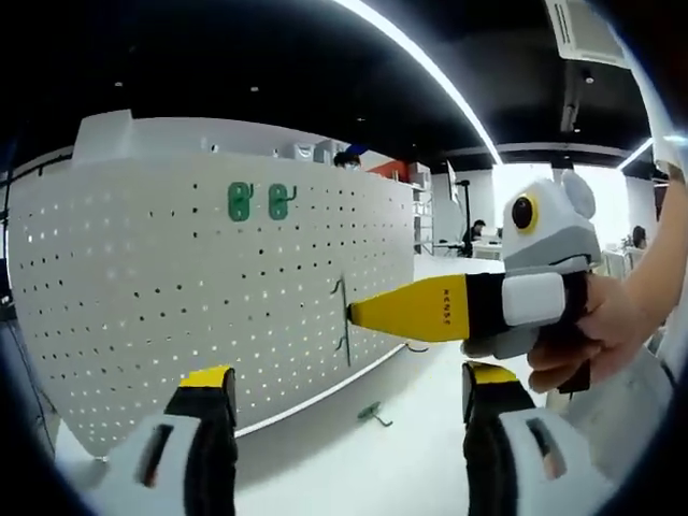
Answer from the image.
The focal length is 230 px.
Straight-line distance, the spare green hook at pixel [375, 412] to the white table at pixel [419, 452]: 10.2 cm.
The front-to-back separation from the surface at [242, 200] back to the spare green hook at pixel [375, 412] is 6.6 cm.
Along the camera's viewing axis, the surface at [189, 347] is 19.6 cm out.
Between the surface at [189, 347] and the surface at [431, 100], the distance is 368.5 cm.
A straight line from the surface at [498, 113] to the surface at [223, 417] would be 440.6 cm long.
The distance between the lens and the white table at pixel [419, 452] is 21.0 cm.
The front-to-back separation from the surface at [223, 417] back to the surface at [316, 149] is 264.0 cm.
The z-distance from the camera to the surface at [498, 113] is 255.4 cm.
